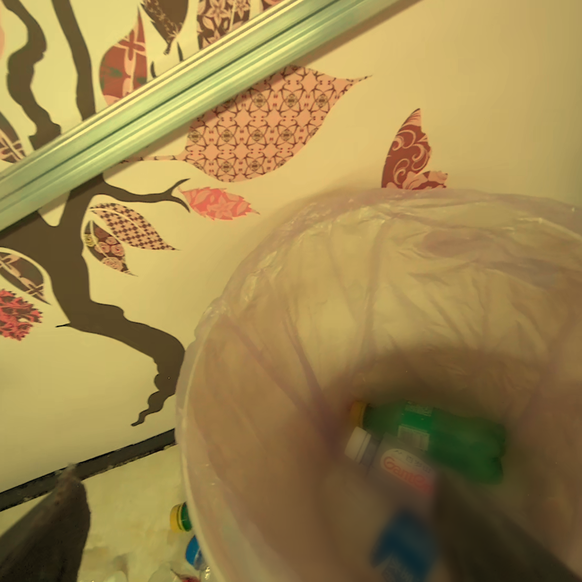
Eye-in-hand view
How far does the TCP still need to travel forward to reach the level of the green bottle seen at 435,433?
209 mm.
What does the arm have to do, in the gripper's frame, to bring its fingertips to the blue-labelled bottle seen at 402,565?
136 mm right; 273 mm down; 122 mm forward.
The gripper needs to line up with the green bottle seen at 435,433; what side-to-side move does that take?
192 mm right.
